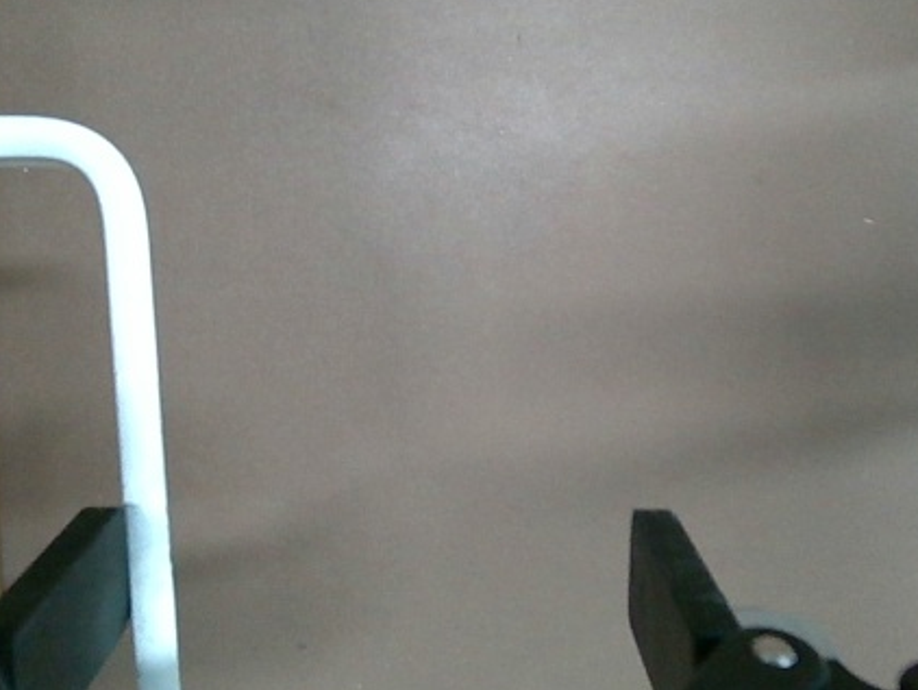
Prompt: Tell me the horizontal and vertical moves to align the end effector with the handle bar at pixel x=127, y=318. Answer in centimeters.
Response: 4.1 cm to the left, then 5.1 cm up

